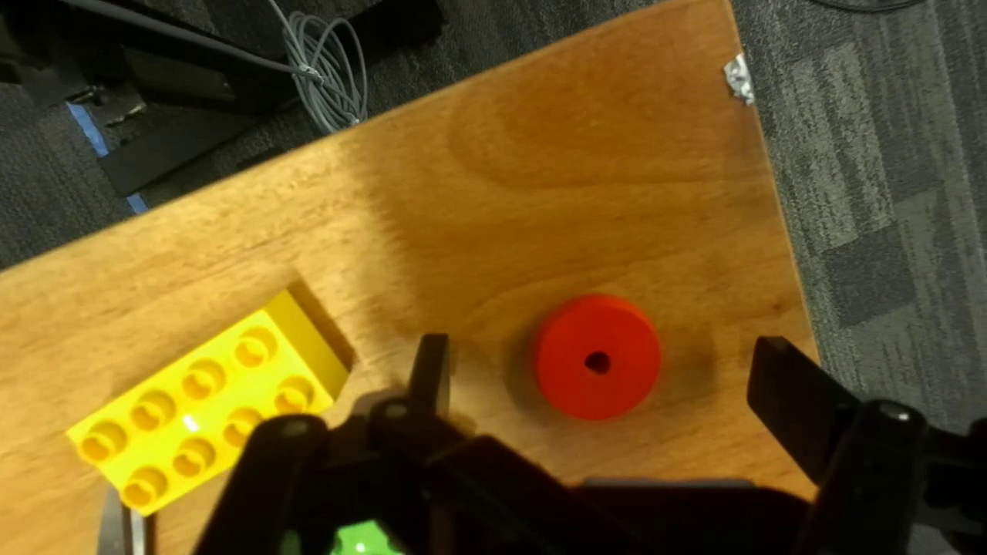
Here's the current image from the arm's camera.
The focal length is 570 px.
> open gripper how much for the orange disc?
Close to 0.035 meters.
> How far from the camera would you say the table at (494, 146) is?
I'd estimate 0.150 meters.
